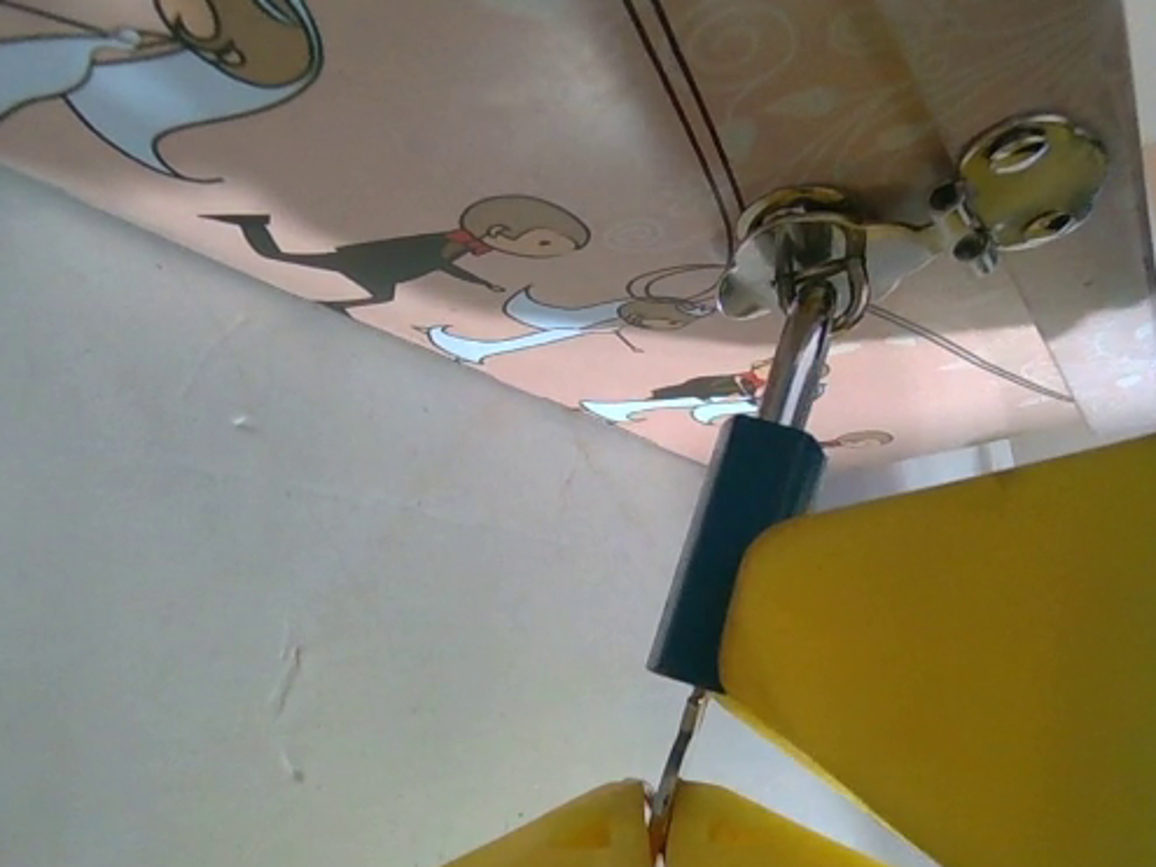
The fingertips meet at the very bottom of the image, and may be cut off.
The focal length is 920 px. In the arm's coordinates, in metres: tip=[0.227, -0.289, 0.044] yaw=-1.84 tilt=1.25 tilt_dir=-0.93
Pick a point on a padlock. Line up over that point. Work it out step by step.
Padlock: pixel (734, 548)
Where the gripper would land: (416, 843)
Error right in the image ~ -0.016 m, ignoring height (the point only appears right of the landing spot because of the viewpoint)
Error up in the image ~ 0.023 m
Image right, in the arm's axes = (cos(yaw), sin(yaw)) = (cos(-1.84), sin(-1.84)) = (-0.266, -0.964)
Image up, in the arm's axes = (-sin(yaw), cos(yaw)) = (0.964, -0.266)
Move = error right * image right + error up * image up = -0.016 * (-0.266, -0.964) + 0.023 * (0.964, -0.266) = (0.026, 0.009) m
Goal = tip + move = (0.227, -0.289) + (0.026, 0.009) = (0.253, -0.280) m
Distance to move = sqrt(0.026**2 + 0.009**2) = 0.028 m
Lined up before the move (within 0.02 m)? 0.028 >= 0.02, so no
